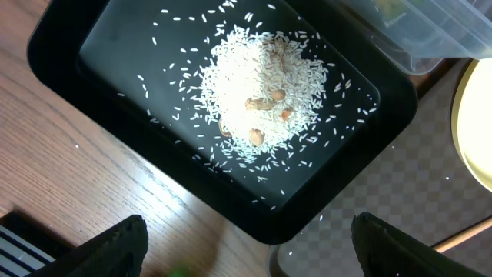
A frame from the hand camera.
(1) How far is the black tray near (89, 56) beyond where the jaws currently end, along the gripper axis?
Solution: about 6.6 in
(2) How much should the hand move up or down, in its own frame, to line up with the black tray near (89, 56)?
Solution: 1.6 in up
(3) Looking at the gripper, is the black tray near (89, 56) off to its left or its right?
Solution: left
